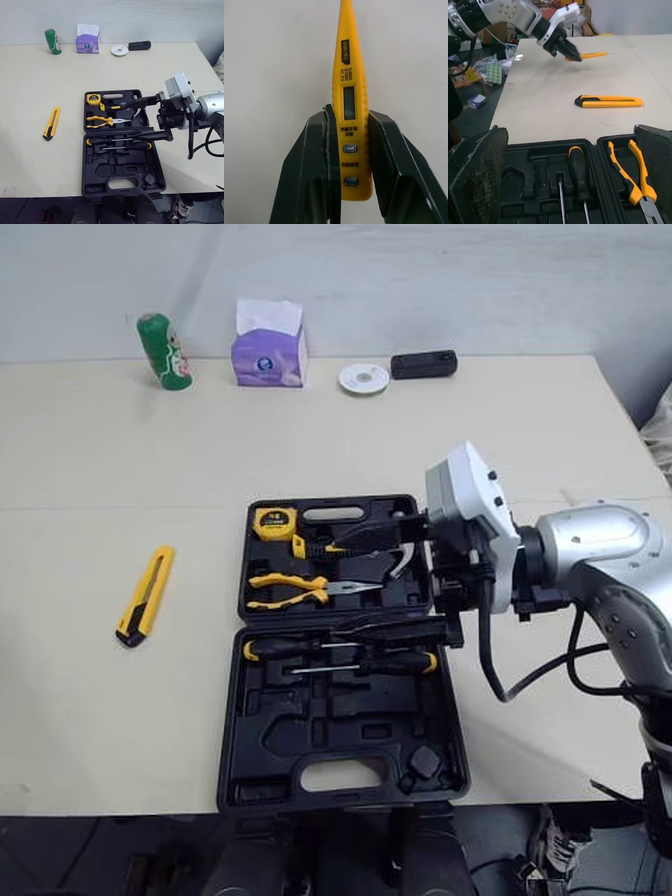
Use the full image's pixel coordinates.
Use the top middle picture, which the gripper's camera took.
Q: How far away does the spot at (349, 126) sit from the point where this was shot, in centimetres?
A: 8.5 cm.
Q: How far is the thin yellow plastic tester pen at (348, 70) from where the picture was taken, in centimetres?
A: 8.9 cm.
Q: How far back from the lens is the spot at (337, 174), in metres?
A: 0.062 m.
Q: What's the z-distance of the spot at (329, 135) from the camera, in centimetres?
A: 7.2 cm.
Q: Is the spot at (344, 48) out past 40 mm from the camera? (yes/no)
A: Yes.
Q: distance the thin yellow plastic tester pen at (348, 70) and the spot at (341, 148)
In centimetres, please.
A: 3.8 cm.
